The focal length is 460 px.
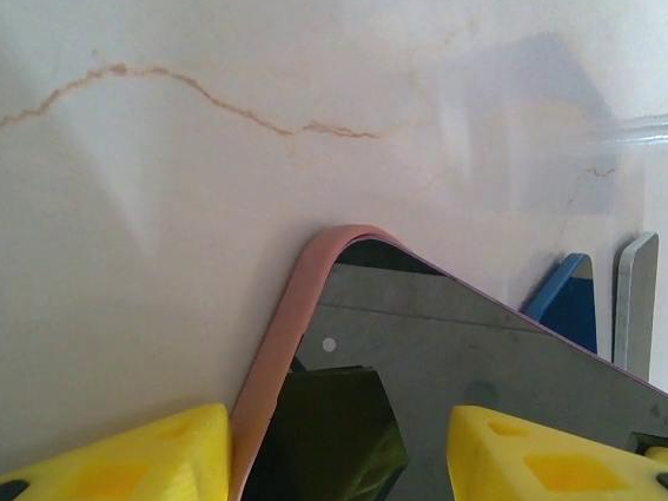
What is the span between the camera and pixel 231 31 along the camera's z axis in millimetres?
94

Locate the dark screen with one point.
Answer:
(485, 353)

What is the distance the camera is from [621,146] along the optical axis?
0.958 feet

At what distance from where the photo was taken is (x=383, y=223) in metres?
0.132

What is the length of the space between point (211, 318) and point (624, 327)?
0.303 metres

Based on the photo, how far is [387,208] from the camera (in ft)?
0.433

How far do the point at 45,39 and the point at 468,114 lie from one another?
0.417ft

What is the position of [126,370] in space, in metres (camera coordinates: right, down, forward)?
(-0.038, 0.022, 0.084)

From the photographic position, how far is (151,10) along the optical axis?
8.2 centimetres

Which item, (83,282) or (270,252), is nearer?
(83,282)

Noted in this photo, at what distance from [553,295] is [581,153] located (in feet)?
0.283

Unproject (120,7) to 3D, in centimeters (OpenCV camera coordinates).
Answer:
(-3.6, -4.1, 7.8)

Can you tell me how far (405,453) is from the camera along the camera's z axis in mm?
110

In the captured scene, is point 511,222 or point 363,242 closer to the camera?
point 363,242

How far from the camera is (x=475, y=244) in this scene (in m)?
0.169

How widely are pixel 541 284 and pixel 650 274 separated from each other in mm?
173

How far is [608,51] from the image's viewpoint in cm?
25.9

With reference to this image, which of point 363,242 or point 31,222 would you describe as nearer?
point 31,222
